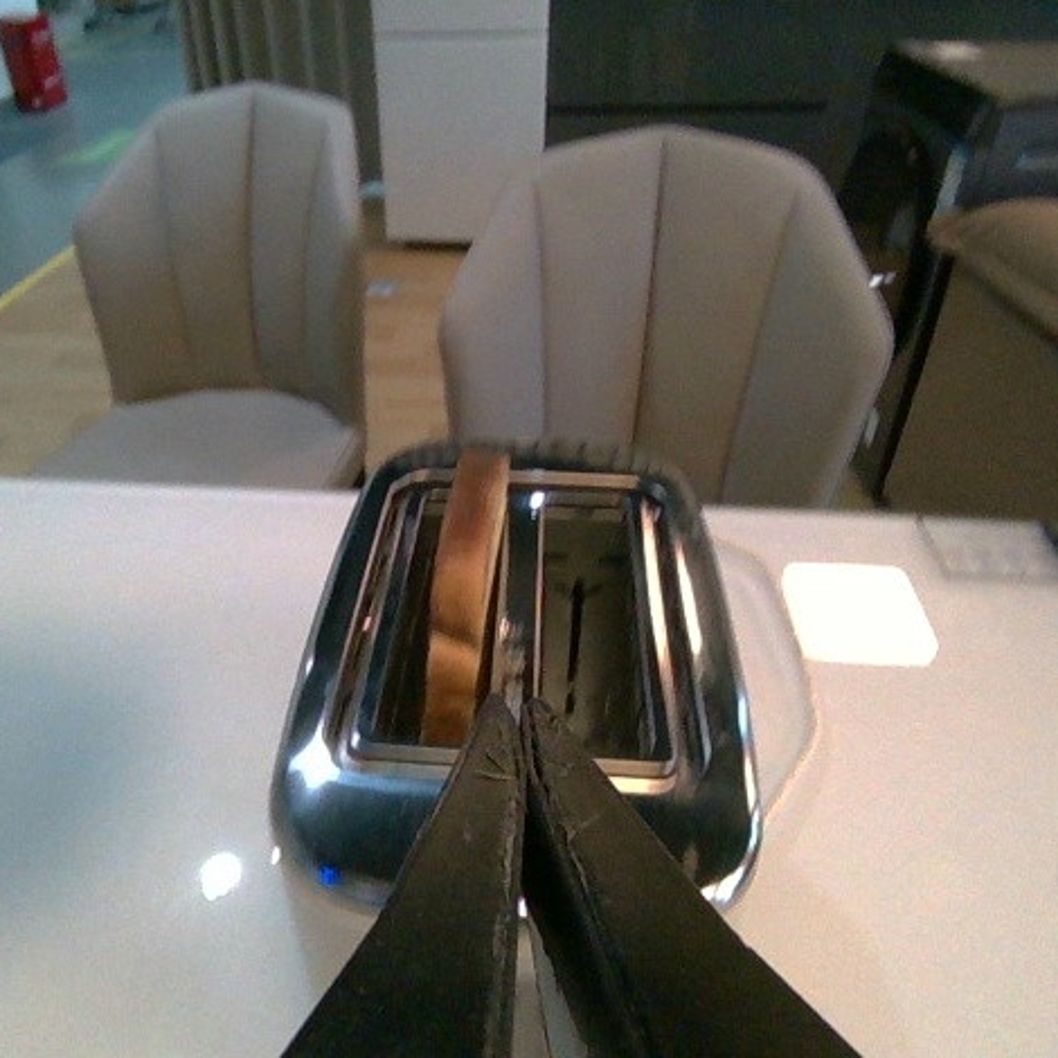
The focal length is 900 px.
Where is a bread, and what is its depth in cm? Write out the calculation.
Pixel: (473, 523)
Edges: (430, 594), (488, 600)
Size in the image = √((488 − 430)² + (600 − 594)²) = 58 px
Physical size ≈ 2.0 cm
Depth = focal length × physical size / size in the image = 900 × 2.0 / 58 = 31.0 cm
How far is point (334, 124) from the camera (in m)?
1.277
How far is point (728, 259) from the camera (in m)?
1.020
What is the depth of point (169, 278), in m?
1.443
